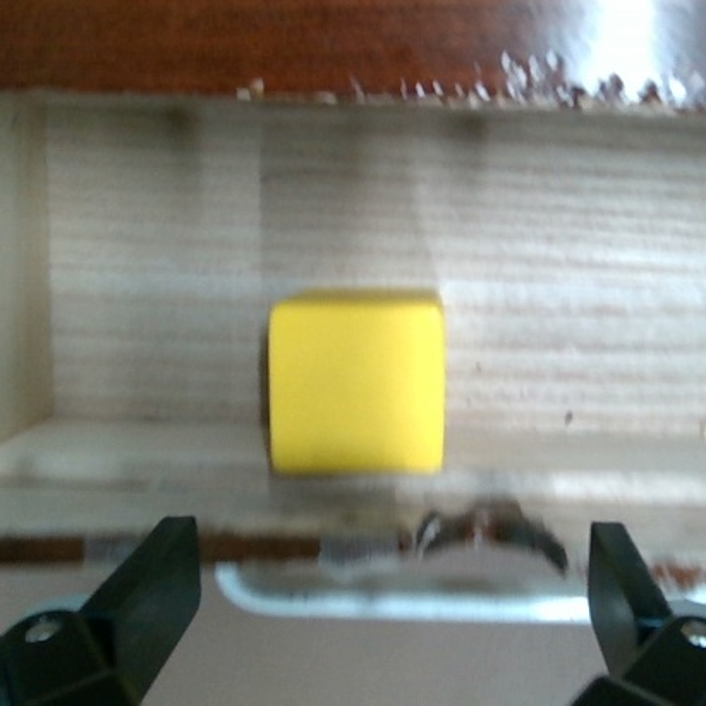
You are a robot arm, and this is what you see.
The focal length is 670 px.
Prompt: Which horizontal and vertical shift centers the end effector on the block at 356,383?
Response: left by 0.014 metres and up by 0.032 metres

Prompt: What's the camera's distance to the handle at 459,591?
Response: about 0.217 metres

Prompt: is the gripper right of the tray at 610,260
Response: no

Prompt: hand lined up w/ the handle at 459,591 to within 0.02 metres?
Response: no

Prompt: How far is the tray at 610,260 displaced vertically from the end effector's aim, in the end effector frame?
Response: up by 0.064 metres

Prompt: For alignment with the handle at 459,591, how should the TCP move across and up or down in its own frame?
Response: right by 0.016 metres and down by 0.043 metres

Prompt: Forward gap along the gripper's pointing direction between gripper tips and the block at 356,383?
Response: about 0.027 metres

